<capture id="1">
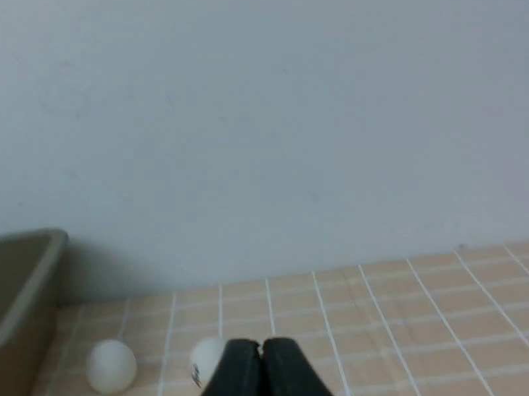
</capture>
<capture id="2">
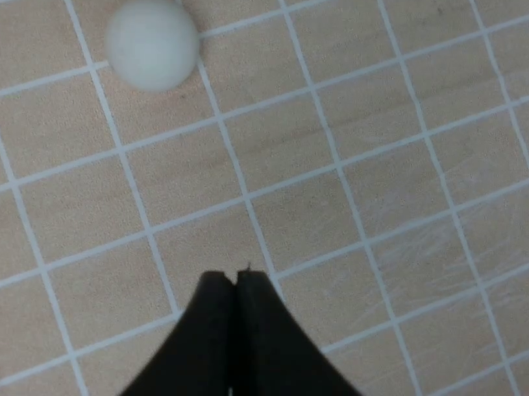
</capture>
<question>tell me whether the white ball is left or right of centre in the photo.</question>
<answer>Left.</answer>
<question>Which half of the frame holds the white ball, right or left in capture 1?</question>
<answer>Left.</answer>
